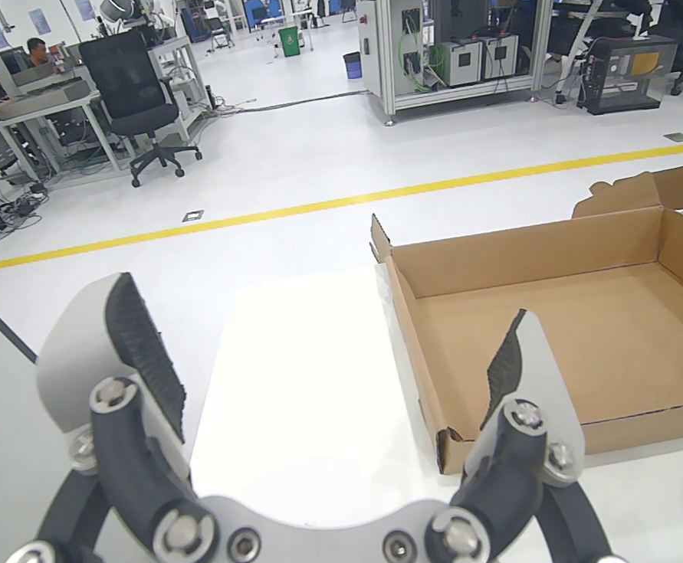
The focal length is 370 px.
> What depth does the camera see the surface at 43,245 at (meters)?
Somewhere near 2.306 m.
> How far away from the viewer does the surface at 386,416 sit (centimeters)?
Maybe 33.4 cm.
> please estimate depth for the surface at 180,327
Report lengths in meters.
Approximately 1.520 m.
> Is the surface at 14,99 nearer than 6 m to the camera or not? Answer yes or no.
yes
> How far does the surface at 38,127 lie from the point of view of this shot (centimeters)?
Its depth is about 327.4 cm.
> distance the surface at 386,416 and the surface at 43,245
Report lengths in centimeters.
It's about 287.2 cm.
